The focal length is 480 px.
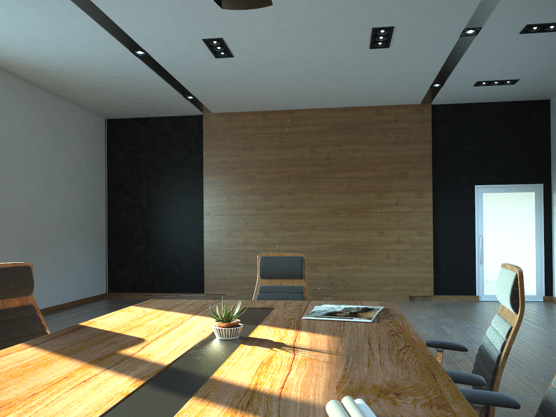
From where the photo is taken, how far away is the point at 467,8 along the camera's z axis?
524cm

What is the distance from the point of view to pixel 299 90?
8.14 metres

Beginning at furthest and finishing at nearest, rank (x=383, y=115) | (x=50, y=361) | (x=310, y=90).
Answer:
1. (x=383, y=115)
2. (x=310, y=90)
3. (x=50, y=361)

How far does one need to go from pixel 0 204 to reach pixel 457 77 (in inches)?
281

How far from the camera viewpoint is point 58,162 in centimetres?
837

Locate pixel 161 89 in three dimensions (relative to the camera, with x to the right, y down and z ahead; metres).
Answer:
(-1.95, -2.36, 8.05)

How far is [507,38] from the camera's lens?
6038 millimetres

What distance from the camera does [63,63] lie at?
6.79 metres

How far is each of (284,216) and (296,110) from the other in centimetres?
208

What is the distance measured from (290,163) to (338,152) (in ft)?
3.13

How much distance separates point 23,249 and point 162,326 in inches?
233

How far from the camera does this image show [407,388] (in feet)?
4.86

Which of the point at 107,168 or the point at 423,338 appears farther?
the point at 107,168

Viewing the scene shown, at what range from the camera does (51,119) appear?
8.17m

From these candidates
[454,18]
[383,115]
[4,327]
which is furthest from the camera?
[383,115]

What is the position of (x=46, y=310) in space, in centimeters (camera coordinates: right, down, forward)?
(-381, 131, 792)

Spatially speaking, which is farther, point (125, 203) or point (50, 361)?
point (125, 203)

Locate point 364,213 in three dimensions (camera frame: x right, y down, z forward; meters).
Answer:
(1.65, -0.34, 9.19)

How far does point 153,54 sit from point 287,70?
194cm

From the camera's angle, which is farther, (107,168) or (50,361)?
(107,168)

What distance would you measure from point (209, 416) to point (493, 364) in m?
1.44

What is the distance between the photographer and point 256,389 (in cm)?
149

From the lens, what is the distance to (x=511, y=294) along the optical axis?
6.94 feet
